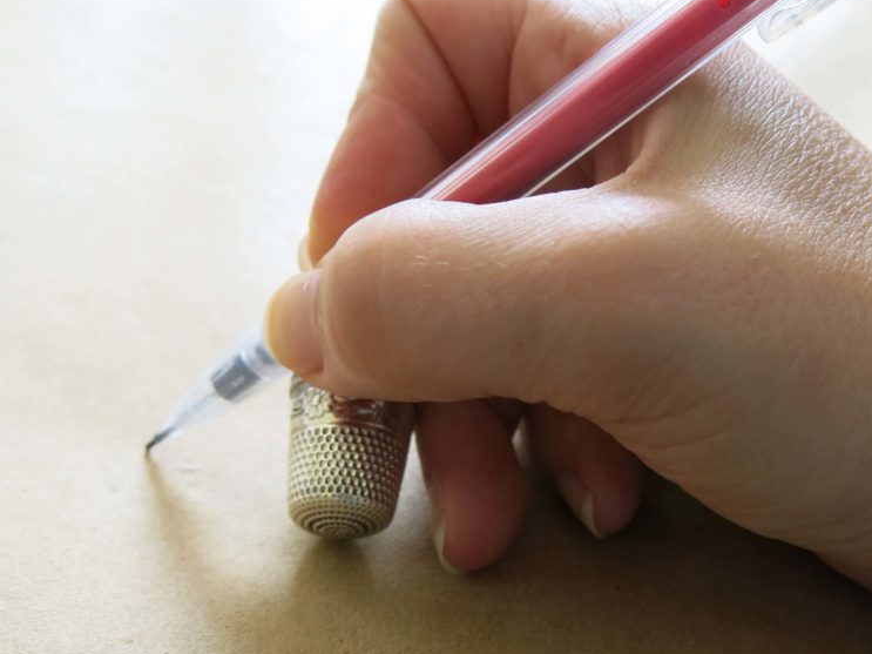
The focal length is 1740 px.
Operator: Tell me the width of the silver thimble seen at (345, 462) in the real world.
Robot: about 1.6 centimeters
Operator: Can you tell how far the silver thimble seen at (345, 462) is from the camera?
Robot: about 23.5 centimeters
